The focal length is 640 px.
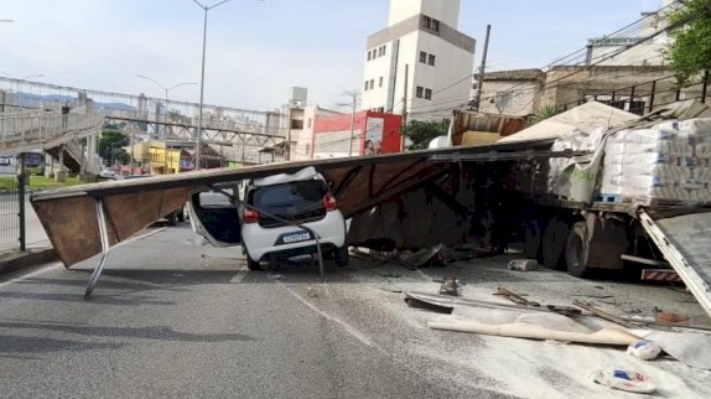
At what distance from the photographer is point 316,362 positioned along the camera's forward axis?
18.0ft

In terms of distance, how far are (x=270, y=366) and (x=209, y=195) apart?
28.0 feet

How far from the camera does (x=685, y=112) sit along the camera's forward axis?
9.91m

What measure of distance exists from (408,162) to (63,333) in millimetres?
8059

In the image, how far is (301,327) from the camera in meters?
6.74

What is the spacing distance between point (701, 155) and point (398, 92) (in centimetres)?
5449

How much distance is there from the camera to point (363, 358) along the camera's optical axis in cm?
564

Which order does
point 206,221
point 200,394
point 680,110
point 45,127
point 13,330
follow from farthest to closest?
1. point 45,127
2. point 206,221
3. point 680,110
4. point 13,330
5. point 200,394

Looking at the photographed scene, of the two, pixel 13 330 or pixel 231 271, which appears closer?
pixel 13 330

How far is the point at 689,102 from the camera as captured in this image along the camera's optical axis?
1081 centimetres

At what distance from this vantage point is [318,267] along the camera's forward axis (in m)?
11.3

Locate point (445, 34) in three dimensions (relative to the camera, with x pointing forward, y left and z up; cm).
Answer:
(6292, -895, 1648)

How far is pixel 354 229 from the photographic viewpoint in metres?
13.5

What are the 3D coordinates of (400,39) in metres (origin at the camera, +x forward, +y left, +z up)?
(62.38, -4.47, 15.82)

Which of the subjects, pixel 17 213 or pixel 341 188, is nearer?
pixel 17 213

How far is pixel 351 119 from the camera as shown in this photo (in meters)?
49.8

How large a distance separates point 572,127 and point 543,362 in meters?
10.0

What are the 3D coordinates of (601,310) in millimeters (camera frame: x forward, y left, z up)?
(7629, -2946, -1325)

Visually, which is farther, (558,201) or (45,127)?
(45,127)

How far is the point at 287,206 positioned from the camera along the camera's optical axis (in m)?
10.4

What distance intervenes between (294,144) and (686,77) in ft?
182

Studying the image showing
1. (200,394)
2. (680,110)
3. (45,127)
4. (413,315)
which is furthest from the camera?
(45,127)

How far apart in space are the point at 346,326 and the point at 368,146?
3931 centimetres
